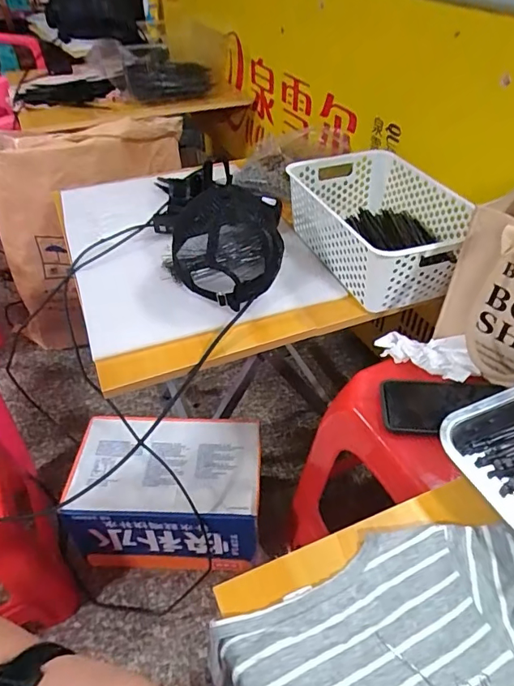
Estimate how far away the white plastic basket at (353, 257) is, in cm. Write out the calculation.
Edge pixels: (291, 211), (474, 211)
Actual size ≈ 29.1 cm
Size in the image = 474 − 291 = 183 px
Focal length ≈ 480 px
Depth = focal length × actual size ÷ size in the image = 480 × 29.1 ÷ 183 = 76.3 cm
